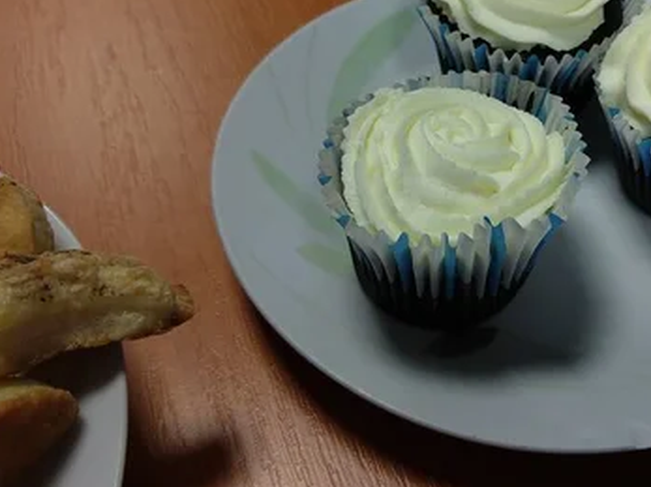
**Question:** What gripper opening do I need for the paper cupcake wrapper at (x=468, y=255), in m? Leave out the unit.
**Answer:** 0.070

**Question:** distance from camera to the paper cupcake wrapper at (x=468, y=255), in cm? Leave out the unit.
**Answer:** 37.7

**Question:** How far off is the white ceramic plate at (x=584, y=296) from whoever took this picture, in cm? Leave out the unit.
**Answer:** 40.7

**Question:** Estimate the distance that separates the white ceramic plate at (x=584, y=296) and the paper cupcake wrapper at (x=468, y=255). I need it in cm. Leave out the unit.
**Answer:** 4.5

